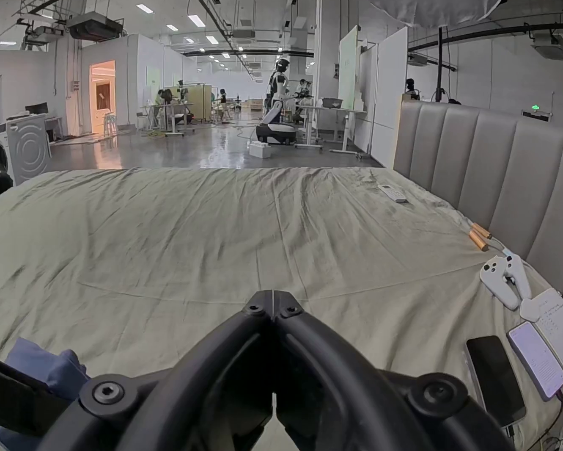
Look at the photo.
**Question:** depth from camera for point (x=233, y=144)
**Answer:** Estimated at 419.2 centimetres.

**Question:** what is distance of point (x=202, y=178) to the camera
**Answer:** Depth: 88.8 centimetres.

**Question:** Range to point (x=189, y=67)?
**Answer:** Depth: 600.3 centimetres.

